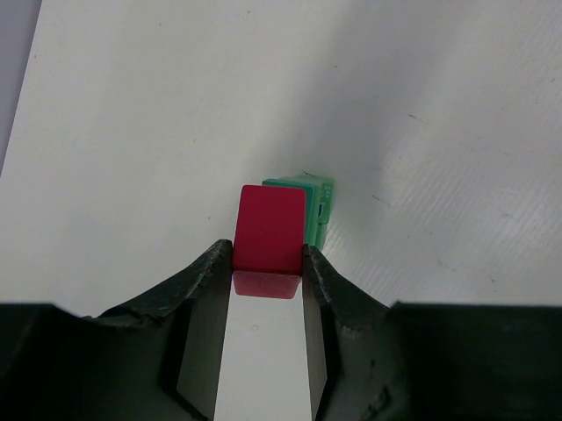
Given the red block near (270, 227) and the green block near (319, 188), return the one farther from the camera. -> The green block
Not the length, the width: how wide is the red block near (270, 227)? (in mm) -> 29 millimetres
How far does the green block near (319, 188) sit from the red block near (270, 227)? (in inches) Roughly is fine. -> 3 inches
